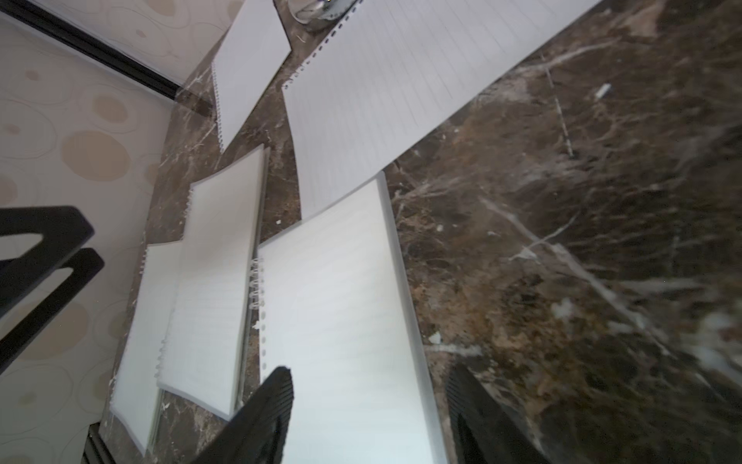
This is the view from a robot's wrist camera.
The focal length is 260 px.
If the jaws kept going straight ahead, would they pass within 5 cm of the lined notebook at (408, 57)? Nope.
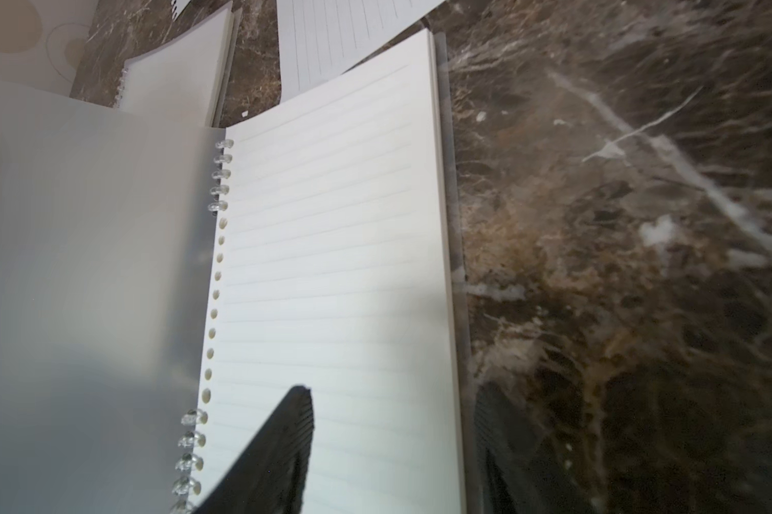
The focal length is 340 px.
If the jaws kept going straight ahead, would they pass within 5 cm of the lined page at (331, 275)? Yep.
